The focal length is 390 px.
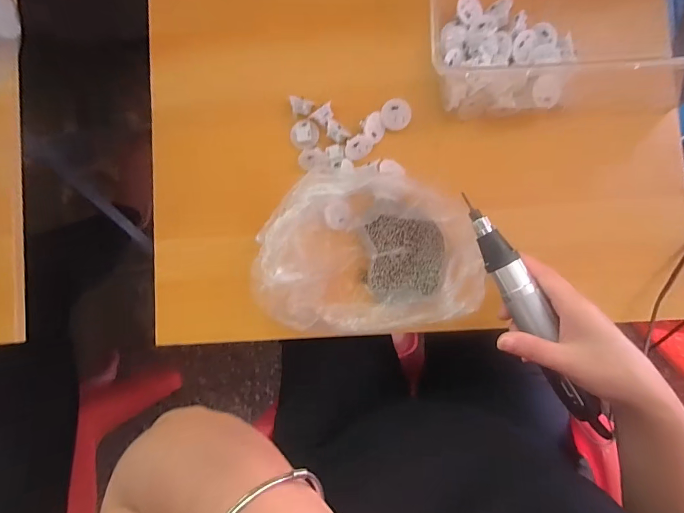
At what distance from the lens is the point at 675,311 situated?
41.4 centimetres

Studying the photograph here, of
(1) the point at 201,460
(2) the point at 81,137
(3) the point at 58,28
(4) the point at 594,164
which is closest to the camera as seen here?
(1) the point at 201,460

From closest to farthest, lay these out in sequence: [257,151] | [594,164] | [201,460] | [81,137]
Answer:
[201,460] < [594,164] < [257,151] < [81,137]

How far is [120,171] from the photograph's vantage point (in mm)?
1002

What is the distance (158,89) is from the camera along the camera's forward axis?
0.498m

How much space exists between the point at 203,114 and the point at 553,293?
0.467 meters

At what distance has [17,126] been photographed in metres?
0.497

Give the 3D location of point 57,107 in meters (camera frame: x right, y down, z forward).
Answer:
(-0.660, -0.347, 0.963)

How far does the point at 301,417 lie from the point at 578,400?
0.326 meters

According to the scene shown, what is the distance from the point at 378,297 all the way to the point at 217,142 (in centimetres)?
30.5

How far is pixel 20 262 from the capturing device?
48.3cm

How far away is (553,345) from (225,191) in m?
0.437

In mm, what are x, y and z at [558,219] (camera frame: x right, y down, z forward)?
(295, -50, 515)

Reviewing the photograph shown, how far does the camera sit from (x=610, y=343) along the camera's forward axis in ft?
0.927

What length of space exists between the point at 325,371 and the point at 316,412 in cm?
5.1

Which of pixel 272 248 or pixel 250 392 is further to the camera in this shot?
pixel 250 392

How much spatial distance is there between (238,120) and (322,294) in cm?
28.6

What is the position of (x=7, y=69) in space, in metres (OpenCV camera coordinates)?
(-0.395, -0.222, 0.494)

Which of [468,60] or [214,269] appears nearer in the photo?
[468,60]

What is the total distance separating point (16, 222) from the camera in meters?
0.484

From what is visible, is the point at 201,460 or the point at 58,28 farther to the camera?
the point at 58,28

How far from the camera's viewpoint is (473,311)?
1.266 feet

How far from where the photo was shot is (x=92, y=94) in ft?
3.282
